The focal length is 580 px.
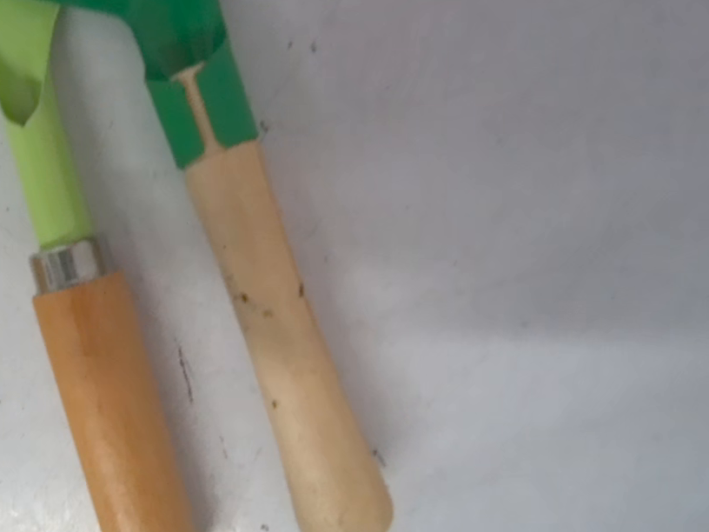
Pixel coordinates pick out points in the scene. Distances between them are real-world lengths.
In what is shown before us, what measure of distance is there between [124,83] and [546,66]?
3.57 inches

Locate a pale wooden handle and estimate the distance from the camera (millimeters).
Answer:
[293, 359], 124 millimeters

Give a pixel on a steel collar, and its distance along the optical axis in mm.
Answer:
(71, 265), 116 mm

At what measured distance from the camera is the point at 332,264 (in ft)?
0.466

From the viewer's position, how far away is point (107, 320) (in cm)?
11.9

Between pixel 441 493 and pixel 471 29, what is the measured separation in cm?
9.9

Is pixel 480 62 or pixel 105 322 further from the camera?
pixel 480 62

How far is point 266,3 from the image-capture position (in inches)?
5.23

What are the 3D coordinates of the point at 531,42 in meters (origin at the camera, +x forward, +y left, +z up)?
(0.141, -0.033, 0.042)

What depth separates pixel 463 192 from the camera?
0.143m

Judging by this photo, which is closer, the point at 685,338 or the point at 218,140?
the point at 218,140

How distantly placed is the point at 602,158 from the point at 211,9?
0.286 ft

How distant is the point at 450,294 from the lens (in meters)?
0.146

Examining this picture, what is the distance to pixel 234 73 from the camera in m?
0.122

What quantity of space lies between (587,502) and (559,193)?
0.226ft

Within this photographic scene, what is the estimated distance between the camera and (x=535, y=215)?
0.146m

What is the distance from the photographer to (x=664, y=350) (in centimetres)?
15.3

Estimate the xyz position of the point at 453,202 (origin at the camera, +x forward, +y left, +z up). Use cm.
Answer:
(14.3, -1.9, 1.3)
